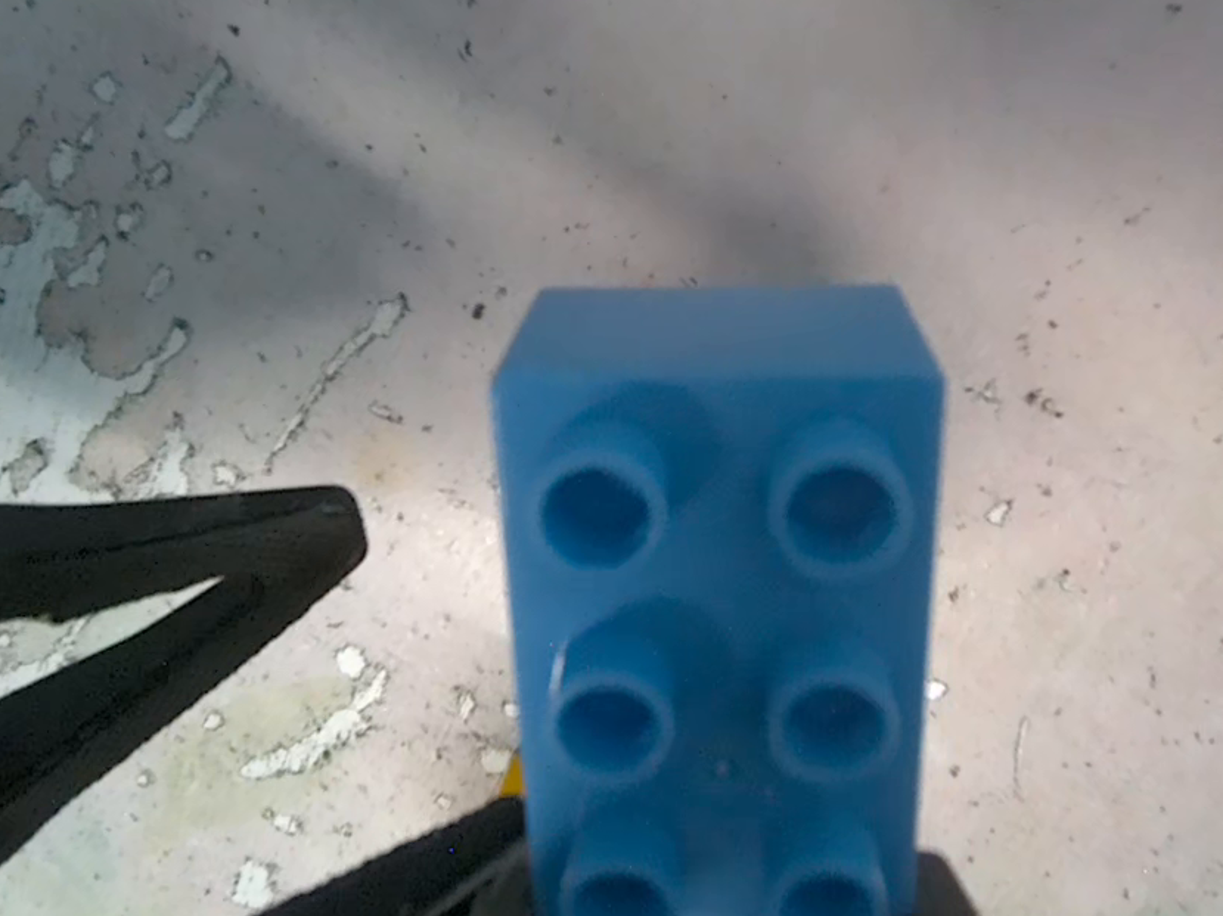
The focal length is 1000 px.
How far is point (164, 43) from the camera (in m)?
0.166
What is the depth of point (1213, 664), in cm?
18.2
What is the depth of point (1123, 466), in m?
0.173
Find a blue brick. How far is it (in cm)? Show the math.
Pixel: (719, 578)
Endpoints: (517, 703), (927, 699)
Span in the image = √((927 − 517)² + (703 − 699)²) = 410 px
True span ≈ 3.3 cm
Depth = focal length × true span ÷ span in the image = 1000 × 3.3 ÷ 410 = 8.0 cm
